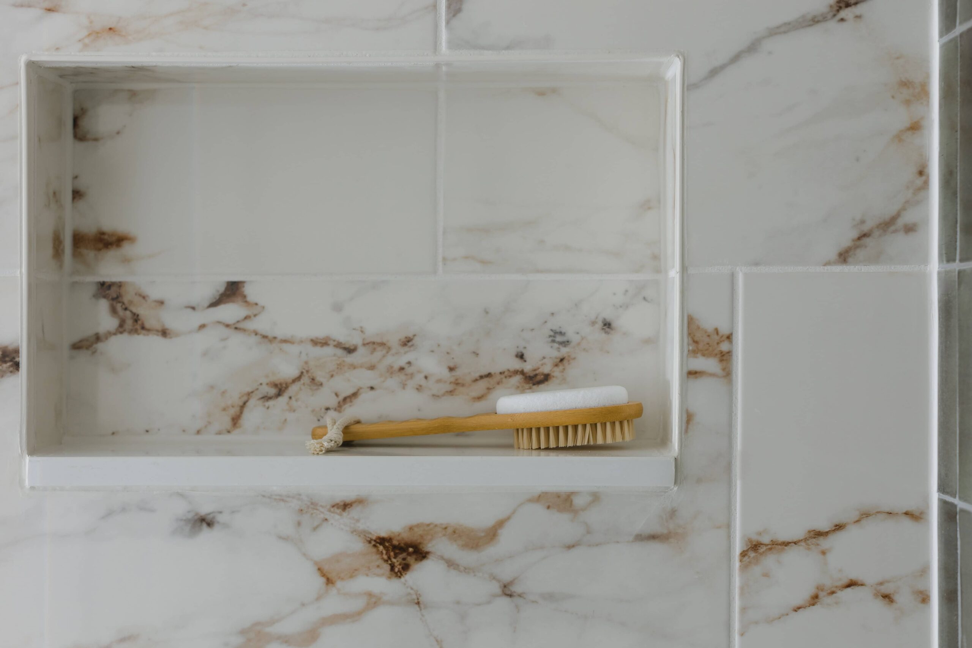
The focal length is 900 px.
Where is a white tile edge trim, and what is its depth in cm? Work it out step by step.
Position in the image: (351, 475)
Edge pixels: (25, 470), (672, 475)
Size in the image = √((672 − 25)² + (475 − 470)²) = 647 px
Physical size ≈ 48.2 cm
Depth = focal length × physical size ÷ size in the image = 900 × 48.2 ÷ 647 = 67.0 cm
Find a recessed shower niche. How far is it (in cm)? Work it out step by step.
Position in the image: (347, 267)
Edge pixels: (26, 282), (677, 248)
Size in the image = √((677 − 26)² + (282 − 248)²) = 652 px
Physical size ≈ 53.4 cm
Depth = focal length × physical size ÷ size in the image = 900 × 53.4 ÷ 652 = 73.7 cm
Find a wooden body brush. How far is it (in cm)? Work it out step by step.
Position in the image: (518, 416)
Edge pixels: (311, 436), (641, 413)
Size in the image = √((641 − 311)² + (436 − 413)²) = 331 px
Physical size ≈ 25.2 cm
Depth = focal length × physical size ÷ size in the image = 900 × 25.2 ÷ 331 = 68.5 cm
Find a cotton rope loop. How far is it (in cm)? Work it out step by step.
Position in the image: (332, 435)
Edge pixels: (310, 453), (352, 416)
Size in the image = √((352 − 310)² + (453 − 416)²) = 56 px
Physical size ≈ 4.3 cm
Depth = focal length × physical size ÷ size in the image = 900 × 4.3 ÷ 56 = 69.1 cm
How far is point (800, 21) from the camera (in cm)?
67.8
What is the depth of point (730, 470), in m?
0.683
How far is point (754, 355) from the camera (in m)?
0.678
